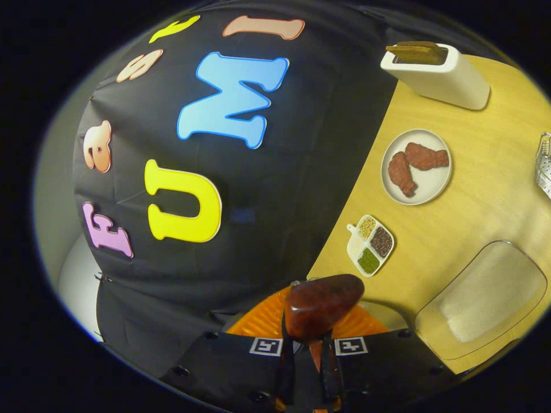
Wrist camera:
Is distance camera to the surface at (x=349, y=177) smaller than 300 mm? no
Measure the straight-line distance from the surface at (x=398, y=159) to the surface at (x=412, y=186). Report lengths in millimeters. roughly 96 mm
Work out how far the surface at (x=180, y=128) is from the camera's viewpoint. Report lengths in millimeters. roughly 473 mm
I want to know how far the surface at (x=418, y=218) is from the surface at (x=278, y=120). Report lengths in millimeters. roughly 481 mm
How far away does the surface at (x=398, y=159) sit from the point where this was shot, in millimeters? roughly 369 mm
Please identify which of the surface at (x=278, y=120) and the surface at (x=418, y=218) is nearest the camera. the surface at (x=418, y=218)
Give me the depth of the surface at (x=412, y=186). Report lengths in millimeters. roughly 324 mm
